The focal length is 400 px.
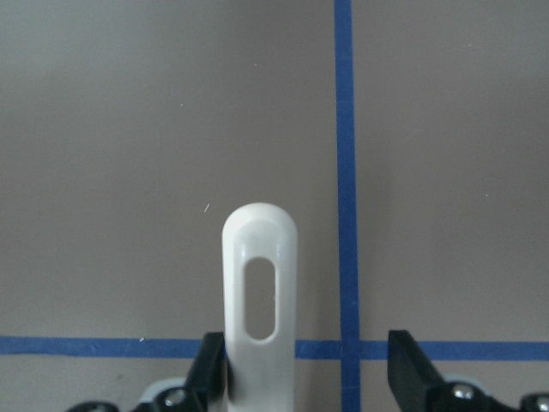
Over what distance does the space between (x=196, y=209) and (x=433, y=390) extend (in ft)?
0.47

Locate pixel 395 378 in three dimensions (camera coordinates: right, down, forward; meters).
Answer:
(0.044, 0.063, 0.147)

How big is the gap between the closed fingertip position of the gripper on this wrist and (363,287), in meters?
0.06

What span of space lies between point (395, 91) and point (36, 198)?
0.676 feet

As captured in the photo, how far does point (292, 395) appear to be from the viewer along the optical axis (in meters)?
0.20

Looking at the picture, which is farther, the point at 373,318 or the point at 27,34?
the point at 27,34

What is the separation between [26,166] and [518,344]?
28.1cm

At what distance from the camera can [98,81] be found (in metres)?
0.22

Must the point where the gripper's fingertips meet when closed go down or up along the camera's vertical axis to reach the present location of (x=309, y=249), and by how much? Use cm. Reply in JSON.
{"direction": "up", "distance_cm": 3.6}

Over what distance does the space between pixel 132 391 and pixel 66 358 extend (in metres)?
0.04

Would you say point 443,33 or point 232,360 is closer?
point 232,360

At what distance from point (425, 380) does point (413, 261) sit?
10.0cm

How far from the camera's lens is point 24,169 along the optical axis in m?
0.22

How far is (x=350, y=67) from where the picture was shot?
0.22m

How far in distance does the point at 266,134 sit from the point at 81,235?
0.11 metres

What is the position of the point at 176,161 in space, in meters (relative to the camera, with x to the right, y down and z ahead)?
(-0.055, -0.025, 0.219)

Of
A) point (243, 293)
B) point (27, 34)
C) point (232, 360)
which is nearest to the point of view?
point (232, 360)

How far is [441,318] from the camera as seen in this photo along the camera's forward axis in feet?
0.68

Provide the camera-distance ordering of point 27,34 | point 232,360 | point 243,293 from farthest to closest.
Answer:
point 27,34
point 243,293
point 232,360

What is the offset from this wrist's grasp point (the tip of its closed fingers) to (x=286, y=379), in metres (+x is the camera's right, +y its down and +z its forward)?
(-0.007, 0.024, 0.028)

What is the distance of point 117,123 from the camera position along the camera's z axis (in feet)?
0.73

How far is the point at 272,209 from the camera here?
0.21 meters

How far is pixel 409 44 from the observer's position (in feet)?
0.73

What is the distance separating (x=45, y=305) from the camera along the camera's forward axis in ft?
0.70

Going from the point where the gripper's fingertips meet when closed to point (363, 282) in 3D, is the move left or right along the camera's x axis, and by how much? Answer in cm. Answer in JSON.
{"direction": "right", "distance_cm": 3.4}

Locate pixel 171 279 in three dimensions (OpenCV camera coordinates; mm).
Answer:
(-55, 38, 212)

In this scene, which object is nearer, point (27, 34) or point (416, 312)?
point (416, 312)
